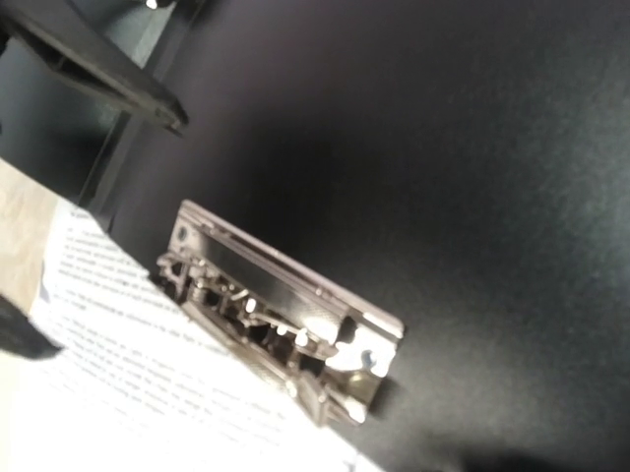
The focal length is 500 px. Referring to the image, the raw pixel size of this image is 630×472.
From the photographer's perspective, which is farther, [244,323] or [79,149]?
[79,149]

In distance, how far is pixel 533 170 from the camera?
12.1 cm

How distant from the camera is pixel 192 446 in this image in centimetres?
16.7

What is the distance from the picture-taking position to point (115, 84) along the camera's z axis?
126 millimetres

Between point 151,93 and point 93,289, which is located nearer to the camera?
point 151,93

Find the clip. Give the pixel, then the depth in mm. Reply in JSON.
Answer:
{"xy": [282, 315], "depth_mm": 147}

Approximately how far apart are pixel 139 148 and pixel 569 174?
18.0 centimetres

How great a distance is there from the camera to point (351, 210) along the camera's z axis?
0.488 ft

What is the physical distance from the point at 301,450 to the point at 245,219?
0.256 feet

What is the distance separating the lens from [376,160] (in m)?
0.148

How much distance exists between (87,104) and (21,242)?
100 mm

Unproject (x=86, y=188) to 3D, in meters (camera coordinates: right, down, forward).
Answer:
(-0.113, -0.024, 0.240)

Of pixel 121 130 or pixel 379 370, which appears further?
pixel 121 130

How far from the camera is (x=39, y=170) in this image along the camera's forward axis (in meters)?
0.251

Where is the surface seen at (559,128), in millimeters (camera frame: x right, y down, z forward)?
(64, -28, 119)

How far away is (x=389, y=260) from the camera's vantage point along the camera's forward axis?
0.138 meters

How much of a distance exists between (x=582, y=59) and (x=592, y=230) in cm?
4.6

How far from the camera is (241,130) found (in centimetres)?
18.4
